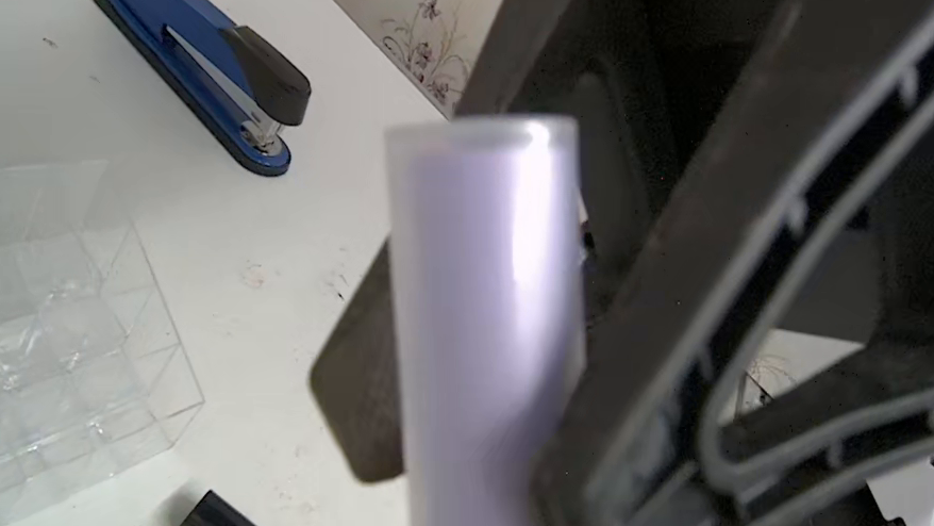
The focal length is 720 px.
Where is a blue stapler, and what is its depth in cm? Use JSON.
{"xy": [234, 79], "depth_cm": 44.8}
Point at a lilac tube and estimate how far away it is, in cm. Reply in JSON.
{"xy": [482, 180], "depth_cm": 5.5}
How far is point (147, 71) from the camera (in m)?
0.458
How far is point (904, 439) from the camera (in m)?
0.082
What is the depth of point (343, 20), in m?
0.656
